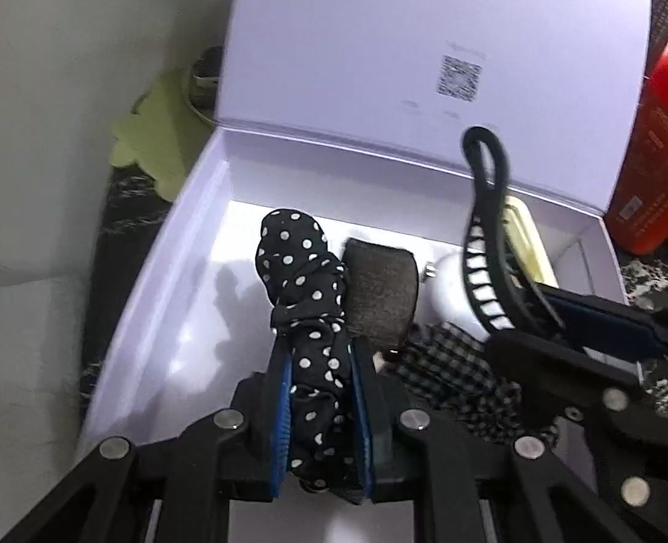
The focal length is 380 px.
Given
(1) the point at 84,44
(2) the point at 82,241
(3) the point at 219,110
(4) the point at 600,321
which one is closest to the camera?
(4) the point at 600,321

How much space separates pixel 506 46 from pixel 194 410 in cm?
22.4

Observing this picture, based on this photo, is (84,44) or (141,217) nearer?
(141,217)

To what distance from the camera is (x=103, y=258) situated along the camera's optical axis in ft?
0.620

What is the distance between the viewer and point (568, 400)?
8.5 centimetres

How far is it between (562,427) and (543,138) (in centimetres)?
15.6

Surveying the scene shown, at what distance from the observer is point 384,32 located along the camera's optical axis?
14.3cm

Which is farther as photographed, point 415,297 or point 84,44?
point 84,44

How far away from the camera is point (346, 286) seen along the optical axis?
0.420ft

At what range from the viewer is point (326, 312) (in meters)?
0.113

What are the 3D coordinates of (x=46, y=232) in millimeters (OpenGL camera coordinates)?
(-402, 48, -412)

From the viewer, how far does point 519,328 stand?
0.359 ft

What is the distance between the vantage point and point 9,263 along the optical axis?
0.447m

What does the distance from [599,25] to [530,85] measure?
62mm

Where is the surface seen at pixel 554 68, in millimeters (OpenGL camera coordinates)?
(111, 98, -143)

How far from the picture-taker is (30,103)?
0.837 feet

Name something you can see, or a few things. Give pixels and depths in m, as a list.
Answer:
- polka-dot scrunchie (300, 277): 0.122 m

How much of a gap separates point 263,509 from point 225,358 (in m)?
0.073
